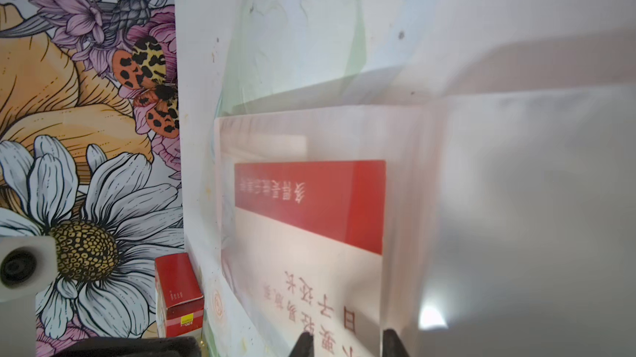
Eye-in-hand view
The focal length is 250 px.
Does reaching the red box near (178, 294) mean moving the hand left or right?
Left.
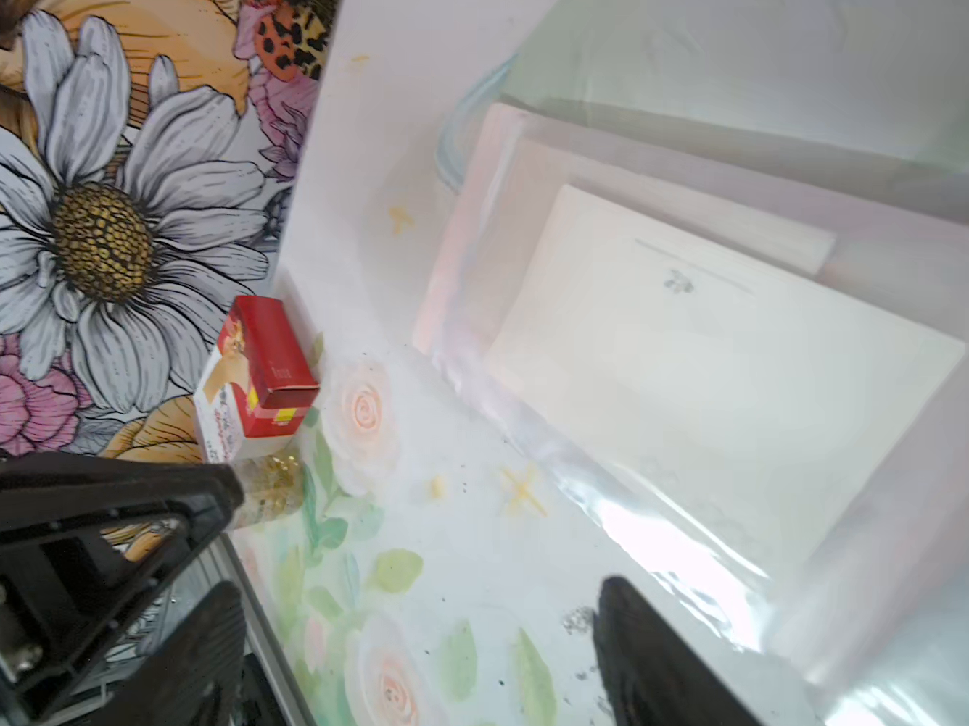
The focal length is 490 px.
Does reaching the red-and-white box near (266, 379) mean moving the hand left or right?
Left.
